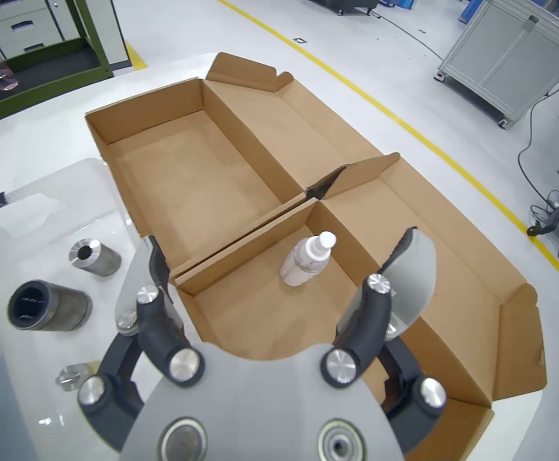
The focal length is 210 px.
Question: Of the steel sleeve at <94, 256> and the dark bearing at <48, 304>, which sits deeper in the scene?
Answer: steel sleeve

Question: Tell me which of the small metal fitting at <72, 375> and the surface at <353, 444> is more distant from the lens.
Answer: small metal fitting at <72, 375>

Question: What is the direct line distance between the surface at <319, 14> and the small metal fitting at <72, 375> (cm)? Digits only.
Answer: 382.1

